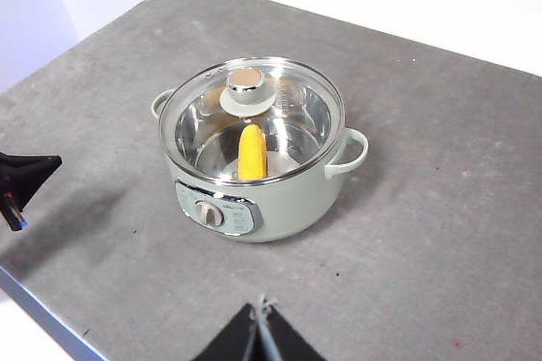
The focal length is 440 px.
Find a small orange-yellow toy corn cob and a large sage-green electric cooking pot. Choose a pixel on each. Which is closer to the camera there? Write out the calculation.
Small orange-yellow toy corn cob: at (252, 153), depth ≈ 59.8 cm
Large sage-green electric cooking pot: at (264, 205), depth ≈ 51.7 cm
Depths: 51.7 < 59.8
Answer: large sage-green electric cooking pot
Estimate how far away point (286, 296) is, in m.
0.557
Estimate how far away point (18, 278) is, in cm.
60.7
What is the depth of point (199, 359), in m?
0.093
